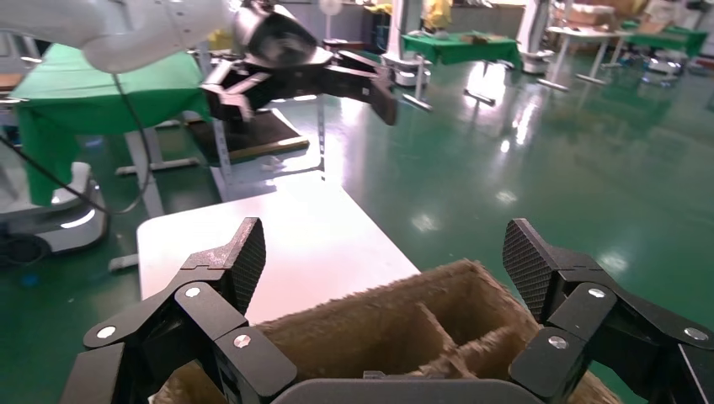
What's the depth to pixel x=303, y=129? 3.40 meters
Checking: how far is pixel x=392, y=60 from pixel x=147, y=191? 3.71 meters
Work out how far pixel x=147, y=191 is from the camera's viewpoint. 1.55 meters
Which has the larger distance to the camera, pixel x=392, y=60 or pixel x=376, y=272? pixel x=392, y=60
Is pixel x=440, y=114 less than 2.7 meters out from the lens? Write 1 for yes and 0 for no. 0
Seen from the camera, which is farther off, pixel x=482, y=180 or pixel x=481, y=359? pixel x=482, y=180
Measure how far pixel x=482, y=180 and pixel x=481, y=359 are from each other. 2.35 meters
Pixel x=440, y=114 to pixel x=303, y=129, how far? 1.42 meters
